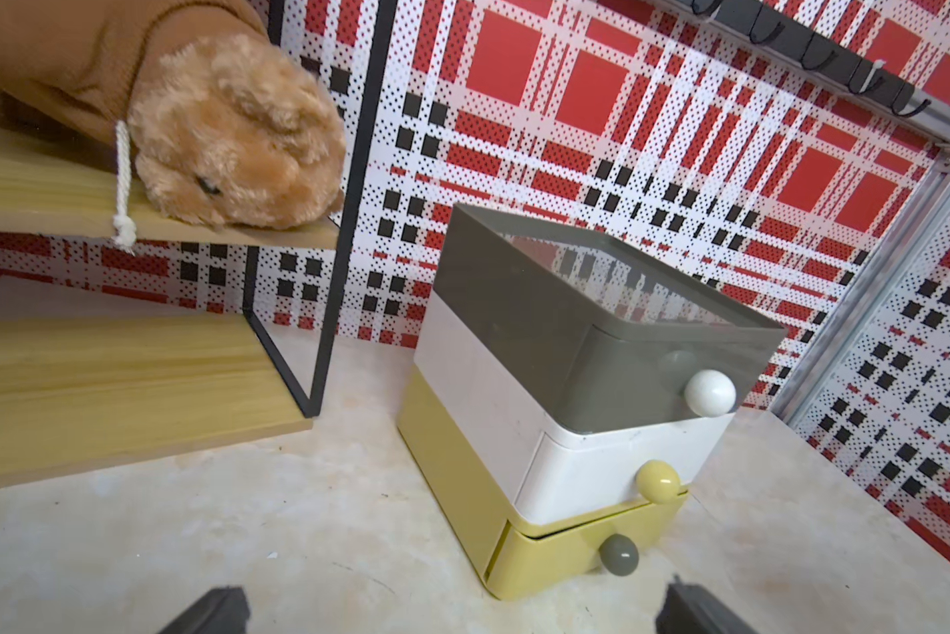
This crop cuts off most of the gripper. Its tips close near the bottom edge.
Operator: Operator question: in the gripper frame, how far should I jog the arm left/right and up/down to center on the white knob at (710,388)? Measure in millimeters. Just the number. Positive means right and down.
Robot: +162, +57
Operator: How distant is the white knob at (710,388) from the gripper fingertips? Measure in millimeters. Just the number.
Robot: 249
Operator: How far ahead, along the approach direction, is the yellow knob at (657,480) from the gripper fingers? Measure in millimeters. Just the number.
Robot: 179
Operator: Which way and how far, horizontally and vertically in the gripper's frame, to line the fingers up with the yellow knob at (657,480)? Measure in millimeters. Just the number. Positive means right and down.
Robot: +142, +126
